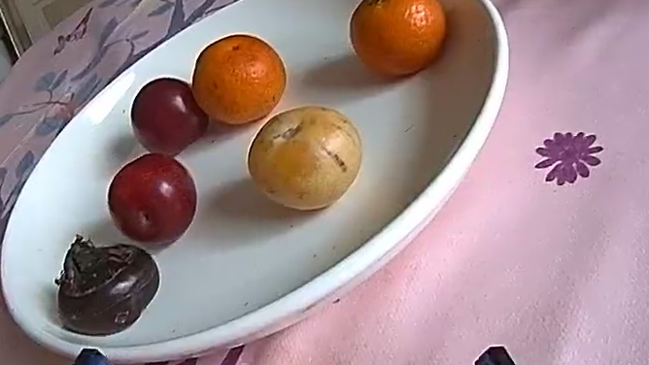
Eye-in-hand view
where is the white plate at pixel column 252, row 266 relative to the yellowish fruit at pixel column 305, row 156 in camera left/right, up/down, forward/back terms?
2.0 cm to the left, 4.1 cm down, 1.8 cm forward
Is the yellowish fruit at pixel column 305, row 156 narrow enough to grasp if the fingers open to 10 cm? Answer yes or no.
yes
